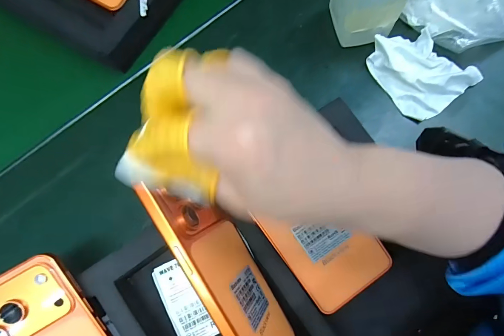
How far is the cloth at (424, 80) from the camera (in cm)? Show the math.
Edges: (376, 34), (439, 114)
Real size ≈ 9.8 cm
Size in the image = √((439 - 376)² + (114 - 34)²) = 102 px
Focal length ≈ 280 px
Depth = focal length × real size / size in the image = 280 × 9.8 / 102 = 26.9 cm
